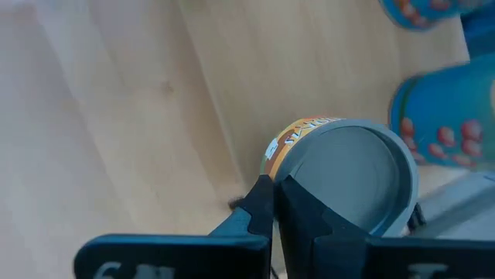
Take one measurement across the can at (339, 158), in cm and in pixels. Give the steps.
True span ≈ 7.2 cm
Edges: (284, 129), (415, 200)
Span in pixels = sqrt((415 - 284)^2 + (200 - 129)^2) = 149 px
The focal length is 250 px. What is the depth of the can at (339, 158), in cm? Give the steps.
Distance = focal length * true span / span in pixels = 250 * 7.2 / 149 = 12.1 cm
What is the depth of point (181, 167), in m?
0.284
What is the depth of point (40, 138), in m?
0.251
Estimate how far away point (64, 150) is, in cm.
25.6
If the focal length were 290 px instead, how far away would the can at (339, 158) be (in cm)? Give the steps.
Distance = focal length * true span / span in pixels = 290 * 7.2 / 149 = 14.0 cm
